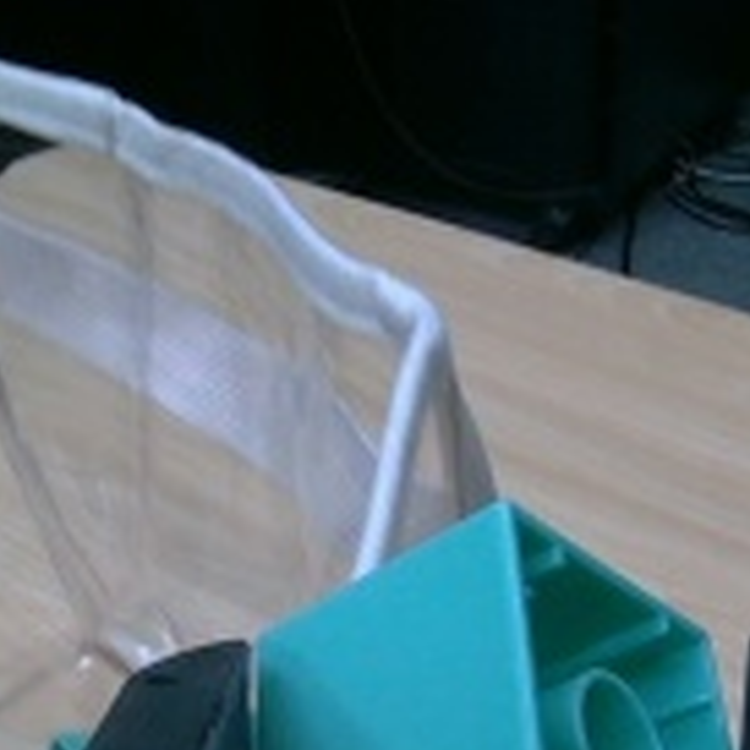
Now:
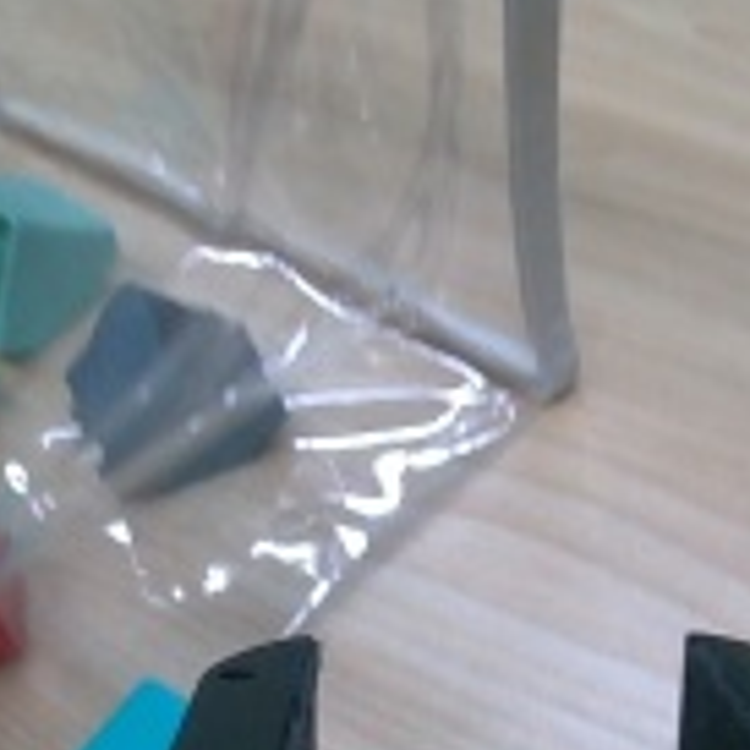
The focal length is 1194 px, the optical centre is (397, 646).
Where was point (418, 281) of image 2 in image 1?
out of view
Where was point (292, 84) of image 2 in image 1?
hidden
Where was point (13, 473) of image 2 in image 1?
out of view
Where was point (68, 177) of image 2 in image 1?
hidden
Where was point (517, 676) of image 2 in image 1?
out of view
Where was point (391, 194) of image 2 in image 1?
hidden
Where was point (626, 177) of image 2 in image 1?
hidden
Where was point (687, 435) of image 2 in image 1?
out of view
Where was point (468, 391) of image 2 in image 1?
out of view
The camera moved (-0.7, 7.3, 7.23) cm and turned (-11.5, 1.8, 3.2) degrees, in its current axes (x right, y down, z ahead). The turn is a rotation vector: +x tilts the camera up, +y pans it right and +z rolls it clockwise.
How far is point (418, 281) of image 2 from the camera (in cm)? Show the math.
Same point in image 1: out of view, so can't triangulate
Depth ≈ 29.2 cm
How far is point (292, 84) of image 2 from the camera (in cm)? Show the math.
Same point in image 1: hidden, so can't triangulate
Depth ≈ 34.0 cm
